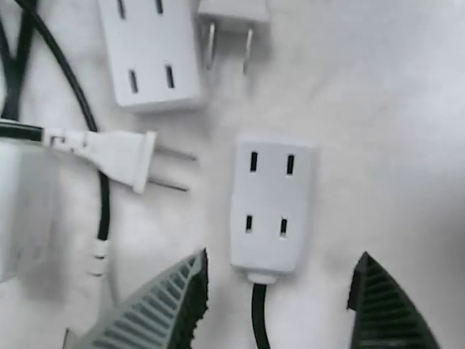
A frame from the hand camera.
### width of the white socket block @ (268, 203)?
About 0.028 metres, judging by the image.

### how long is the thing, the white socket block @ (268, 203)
Roughly 0.049 metres.

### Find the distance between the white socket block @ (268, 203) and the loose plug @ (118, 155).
Roughly 0.055 metres.

